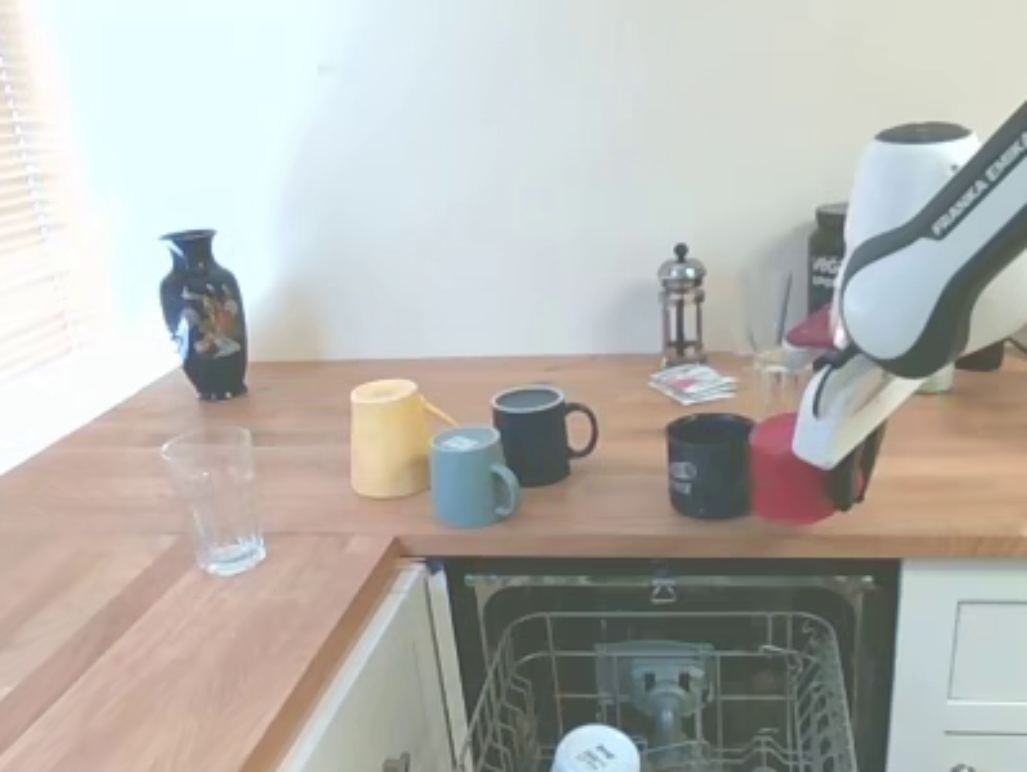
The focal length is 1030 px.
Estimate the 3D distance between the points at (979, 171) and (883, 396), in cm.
28.6
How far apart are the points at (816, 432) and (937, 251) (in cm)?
21.3
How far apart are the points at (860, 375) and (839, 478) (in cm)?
14.6
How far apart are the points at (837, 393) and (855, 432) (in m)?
0.060
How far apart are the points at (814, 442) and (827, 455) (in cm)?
1.5
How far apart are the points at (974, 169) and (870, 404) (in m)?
0.271
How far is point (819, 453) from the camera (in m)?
0.831
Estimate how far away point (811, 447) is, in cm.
83.4
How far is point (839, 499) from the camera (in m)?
0.953
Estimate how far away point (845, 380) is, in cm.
81.0
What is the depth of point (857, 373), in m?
0.819
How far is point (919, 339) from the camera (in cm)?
66.8
